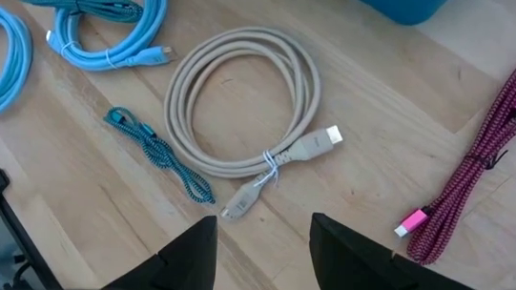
Were the photo reflected across its horizontal midline, where would the pink plug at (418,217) end up, right or left?
Answer:
right
If an object at the centre and the blue bin at (414,15) were listed from right to left, would the blue bin at (414,15) be listed after or before the centre object?
Answer:
before
Which way should the wrist camera pan, left or right, to bring the pink plug to the middle of the image?
Answer:
right
